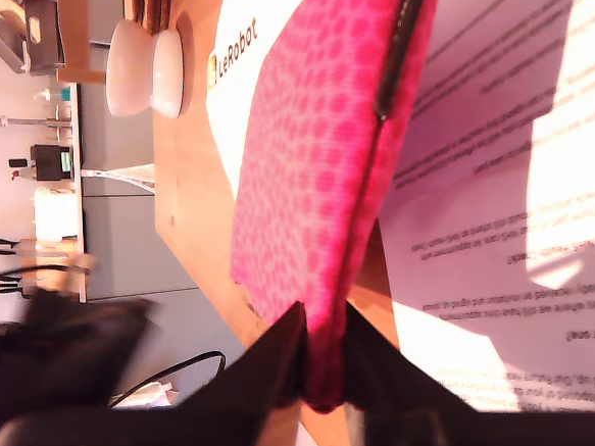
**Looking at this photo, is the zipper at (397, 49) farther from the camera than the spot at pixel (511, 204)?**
nope

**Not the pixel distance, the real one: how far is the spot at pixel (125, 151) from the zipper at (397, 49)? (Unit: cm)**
263.3 cm

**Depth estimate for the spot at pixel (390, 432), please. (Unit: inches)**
2.9 in

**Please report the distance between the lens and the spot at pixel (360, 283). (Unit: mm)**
239 mm

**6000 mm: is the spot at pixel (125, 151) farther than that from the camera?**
nope

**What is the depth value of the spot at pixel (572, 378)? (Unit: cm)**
13.3 cm

